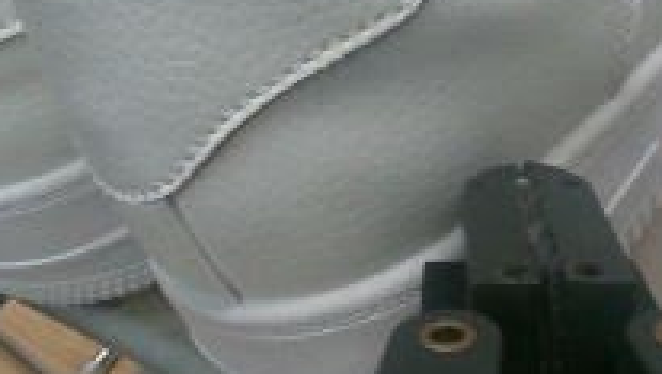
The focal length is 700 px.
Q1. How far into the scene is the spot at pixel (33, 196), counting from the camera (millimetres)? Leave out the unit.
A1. 158

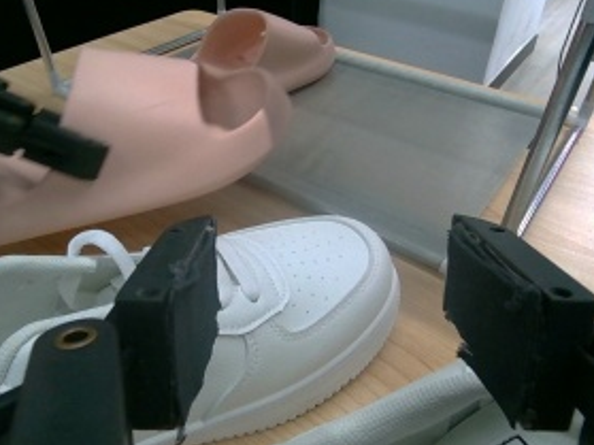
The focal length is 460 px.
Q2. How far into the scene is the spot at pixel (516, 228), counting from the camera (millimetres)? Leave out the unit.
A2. 252

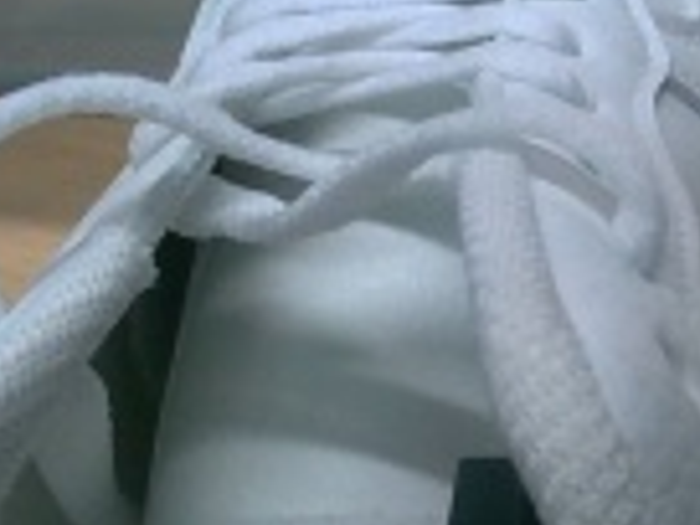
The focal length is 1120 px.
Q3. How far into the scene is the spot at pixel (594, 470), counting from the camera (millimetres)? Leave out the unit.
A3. 71

